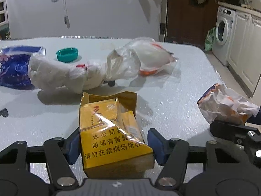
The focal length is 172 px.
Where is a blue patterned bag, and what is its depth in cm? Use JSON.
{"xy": [16, 66], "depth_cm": 27.7}
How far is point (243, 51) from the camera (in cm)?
158.3
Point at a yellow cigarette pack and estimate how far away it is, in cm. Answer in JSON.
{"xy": [112, 135], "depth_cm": 12.1}
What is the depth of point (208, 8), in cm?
245.2
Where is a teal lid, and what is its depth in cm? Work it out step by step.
Pixel: (67, 55)
Edges: (56, 56), (78, 53)
Size in the image = sqrt((78 - 56)**2 + (56 - 53)**2) = 22 px
Actual size ~ 4.8 cm
Depth = focal length * actual size / size in the image = 172 * 4.8 / 22 = 37.5 cm
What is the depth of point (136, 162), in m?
0.11
